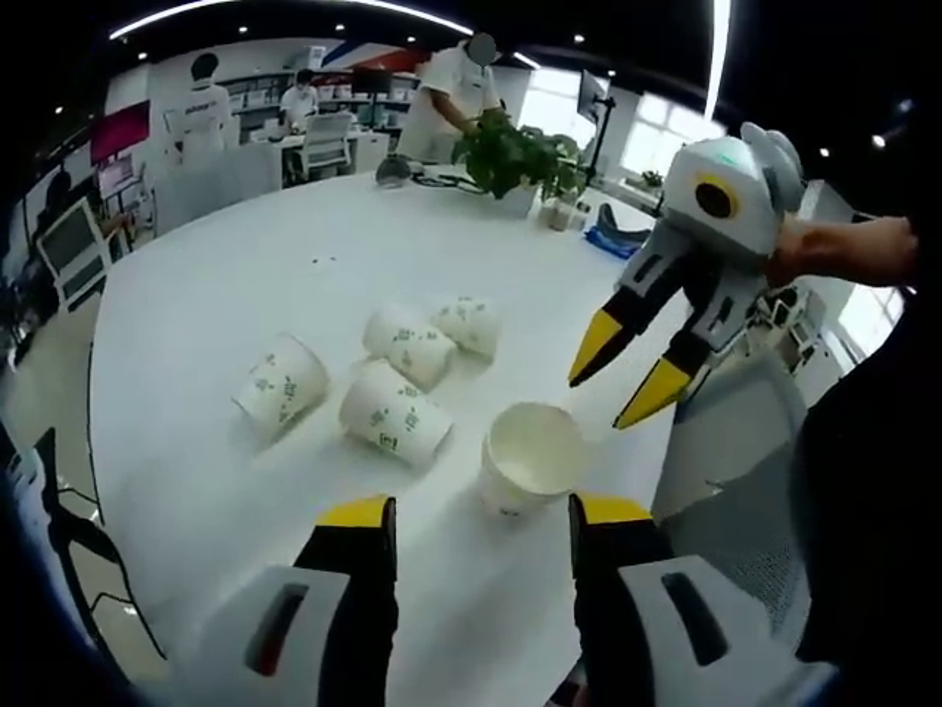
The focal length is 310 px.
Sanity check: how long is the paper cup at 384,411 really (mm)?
83 millimetres.

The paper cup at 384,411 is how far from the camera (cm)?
23.3 centimetres.

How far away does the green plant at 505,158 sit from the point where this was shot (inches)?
26.1 inches.

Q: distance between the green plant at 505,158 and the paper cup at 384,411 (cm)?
69.5 centimetres.

